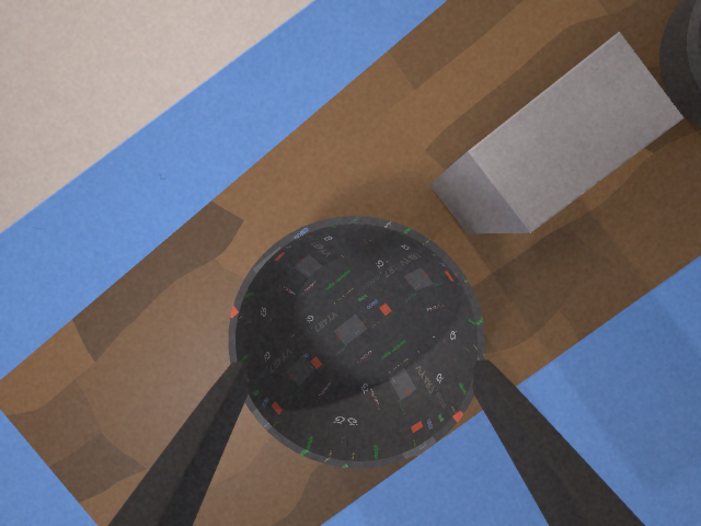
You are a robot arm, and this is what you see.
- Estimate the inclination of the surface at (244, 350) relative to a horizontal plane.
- Approximately 85°
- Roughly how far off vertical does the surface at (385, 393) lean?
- Approximately 39°
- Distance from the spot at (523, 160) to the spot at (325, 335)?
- Approximately 0.14 m
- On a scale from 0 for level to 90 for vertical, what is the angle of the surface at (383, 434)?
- Approximately 78°
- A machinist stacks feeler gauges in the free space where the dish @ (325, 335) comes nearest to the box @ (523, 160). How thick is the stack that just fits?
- Approximately 0.02 m
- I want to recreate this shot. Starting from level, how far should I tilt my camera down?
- Approximately 85°
